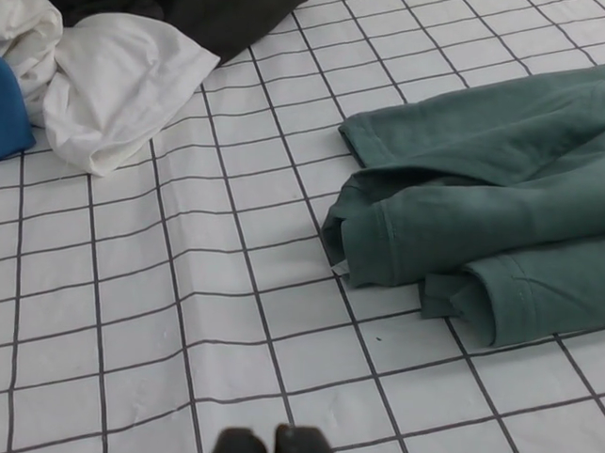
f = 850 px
Estimate the distance from the camera to pixel (190,106).
=> approximately 654 mm
Give the depth of pixel (98,350) relative to the camera.
=> approximately 460 mm
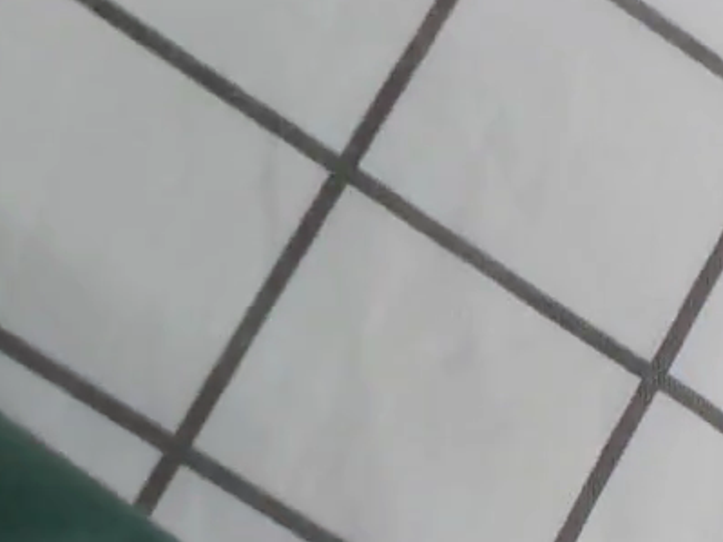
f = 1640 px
Estimate the distance from the camera to pixel (347,95).
=> approximately 220 mm
Give the depth of pixel (187,91) relative to the camera.
=> approximately 213 mm
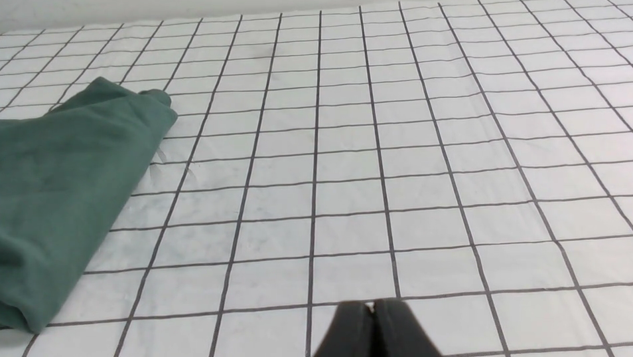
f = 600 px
Estimate the distance from the camera to pixel (75,163).
=> approximately 411 mm
Give the depth of pixel (83,239) relative to the camera.
=> approximately 373 mm
